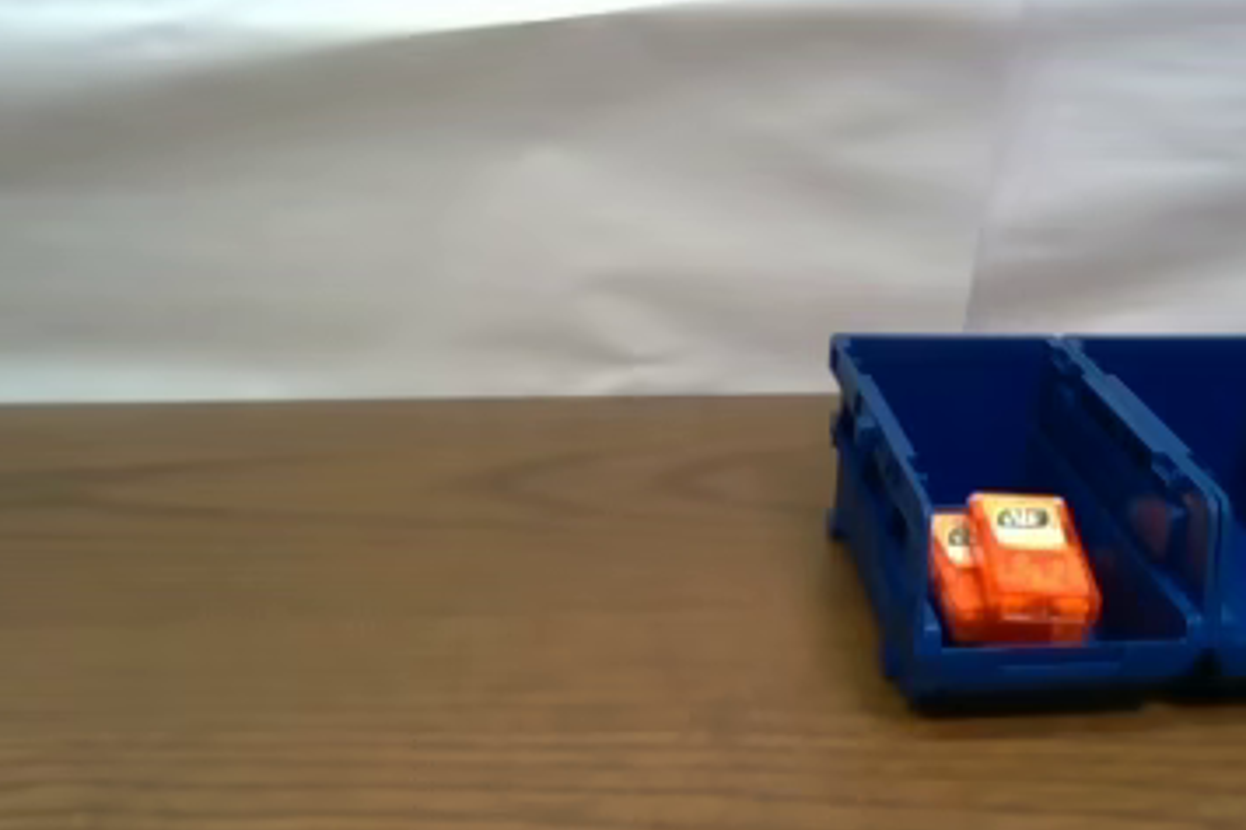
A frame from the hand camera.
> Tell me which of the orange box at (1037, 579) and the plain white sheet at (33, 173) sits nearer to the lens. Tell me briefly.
The orange box sits closer.
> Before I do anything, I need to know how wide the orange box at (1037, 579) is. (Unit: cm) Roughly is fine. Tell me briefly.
Roughly 4 cm.
